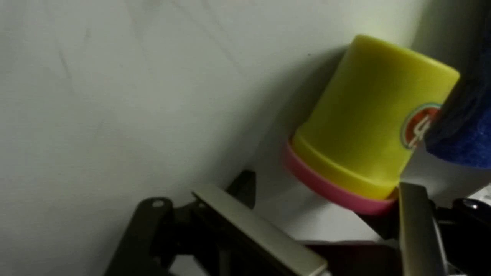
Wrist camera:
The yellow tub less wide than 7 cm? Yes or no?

Yes.

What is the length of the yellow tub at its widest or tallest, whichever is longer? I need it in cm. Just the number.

5.8

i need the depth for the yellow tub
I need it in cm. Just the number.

10.0

